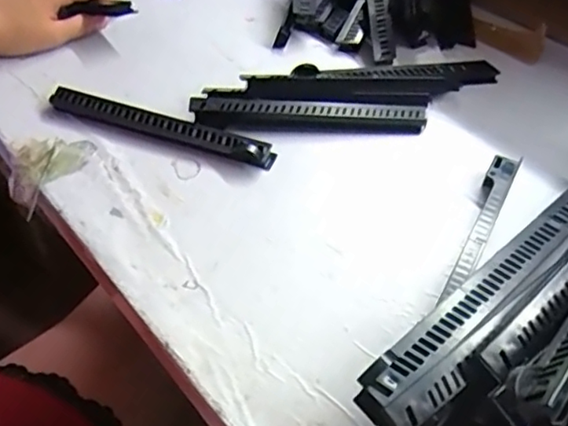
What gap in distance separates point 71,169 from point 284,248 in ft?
0.586

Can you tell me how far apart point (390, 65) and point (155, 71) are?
0.729ft

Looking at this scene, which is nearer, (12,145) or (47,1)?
(12,145)

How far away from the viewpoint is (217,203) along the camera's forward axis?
44.5 cm

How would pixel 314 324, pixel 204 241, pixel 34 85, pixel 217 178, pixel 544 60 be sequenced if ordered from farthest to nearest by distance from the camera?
pixel 544 60 → pixel 34 85 → pixel 217 178 → pixel 204 241 → pixel 314 324

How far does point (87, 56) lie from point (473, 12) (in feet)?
1.361

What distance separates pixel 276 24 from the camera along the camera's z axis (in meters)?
0.622

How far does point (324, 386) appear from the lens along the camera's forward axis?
345mm

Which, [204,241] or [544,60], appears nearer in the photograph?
[204,241]

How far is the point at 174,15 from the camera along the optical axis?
0.632m

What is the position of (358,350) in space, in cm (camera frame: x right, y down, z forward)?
(4.5, 8.3, 36.1)

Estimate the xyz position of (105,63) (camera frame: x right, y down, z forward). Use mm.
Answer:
(-167, -140, 562)

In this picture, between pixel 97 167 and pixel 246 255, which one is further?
pixel 97 167

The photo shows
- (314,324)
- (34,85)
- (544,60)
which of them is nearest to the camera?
(314,324)

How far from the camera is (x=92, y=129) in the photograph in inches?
19.22

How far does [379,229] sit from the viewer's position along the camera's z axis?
43.7 cm

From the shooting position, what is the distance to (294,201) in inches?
17.82

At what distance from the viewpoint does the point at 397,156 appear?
1.610ft

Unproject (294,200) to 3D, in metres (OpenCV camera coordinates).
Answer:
(0.008, -0.009, 0.453)

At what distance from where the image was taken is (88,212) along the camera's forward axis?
16.89 inches

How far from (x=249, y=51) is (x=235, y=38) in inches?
1.12

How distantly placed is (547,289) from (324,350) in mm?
135

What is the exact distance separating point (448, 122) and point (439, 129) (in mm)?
14
